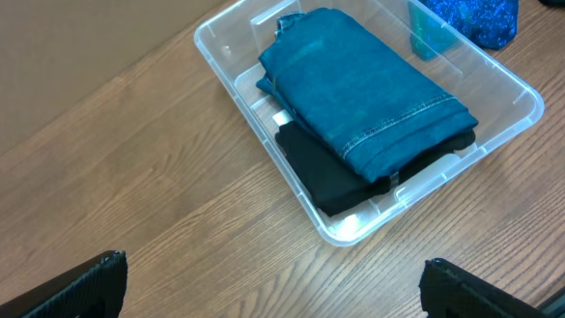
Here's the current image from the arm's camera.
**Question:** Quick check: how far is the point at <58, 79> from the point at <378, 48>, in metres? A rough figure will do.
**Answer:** About 0.60 m.

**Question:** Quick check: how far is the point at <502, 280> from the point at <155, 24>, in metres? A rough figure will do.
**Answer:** About 0.73 m.

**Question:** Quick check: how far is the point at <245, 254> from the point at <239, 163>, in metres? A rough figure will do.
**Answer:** About 0.15 m.

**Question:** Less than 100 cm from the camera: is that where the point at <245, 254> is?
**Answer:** Yes.

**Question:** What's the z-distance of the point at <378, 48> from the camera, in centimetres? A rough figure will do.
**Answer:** About 46 cm.

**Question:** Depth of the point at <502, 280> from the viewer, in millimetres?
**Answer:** About 397 mm.

